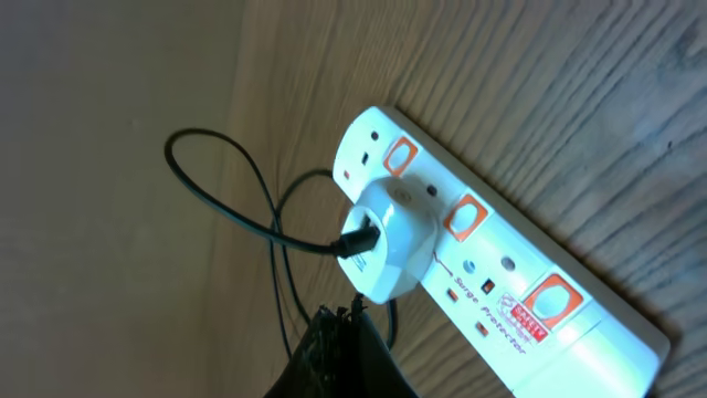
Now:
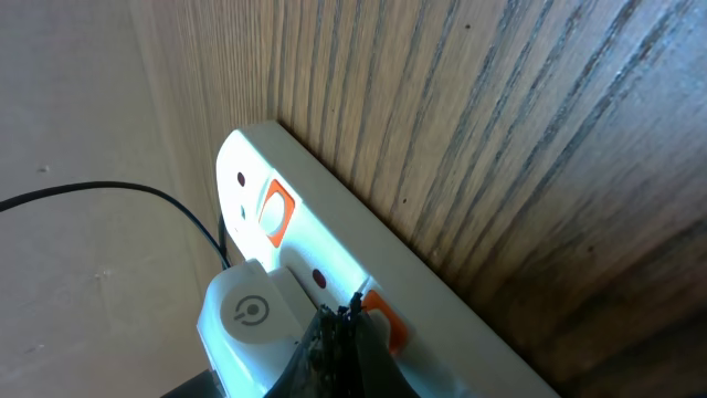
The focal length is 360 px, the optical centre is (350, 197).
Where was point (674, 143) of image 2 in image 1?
[623, 120]
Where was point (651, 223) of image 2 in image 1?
[613, 152]
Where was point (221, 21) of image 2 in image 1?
[358, 39]
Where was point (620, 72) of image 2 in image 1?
[607, 92]
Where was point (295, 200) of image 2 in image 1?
[419, 148]
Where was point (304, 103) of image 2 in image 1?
[423, 97]
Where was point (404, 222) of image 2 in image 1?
[483, 166]
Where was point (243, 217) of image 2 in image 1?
[363, 160]
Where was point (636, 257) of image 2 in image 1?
[606, 167]
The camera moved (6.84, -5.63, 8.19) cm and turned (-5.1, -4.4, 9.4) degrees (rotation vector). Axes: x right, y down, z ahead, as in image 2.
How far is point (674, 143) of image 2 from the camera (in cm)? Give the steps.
Match in image 1: (623, 120)
Lens distortion: small
Without the rotation = (623, 120) rotated by (5.1, 4.4, -9.4) degrees = (658, 29)
Disparity in y = 29 − 143 = -114 px
Pixels from centre = 29 − 197 = -168 px
Depth = (focal length × move down − pixels from centre × move ahead) / disparity = (360 × (-5.63) − (-168) × 8.19) / (-114) = (-2026.8 − (-1375.92)) / (-114) = -650.88 / (-114) = 5.7 cm
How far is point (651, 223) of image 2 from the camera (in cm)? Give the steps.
Match in image 1: (613, 152)
Lens distortion: small
Without the rotation = (613, 152) rotated by (5.1, 4.4, -9.4) degrees = (649, 67)
Disparity in y = 67 − 223 = -156 px
Pixels from centre = 67 − 197 = -130 px
Depth = (focal length × move down − pixels from centre × move ahead) / disparity = (360 × (-5.63) − (-130) × 8.19) / (-156) = (-2026.8 − (-1064.7)) / (-156) = -962.1 / (-156) = 6.2 cm
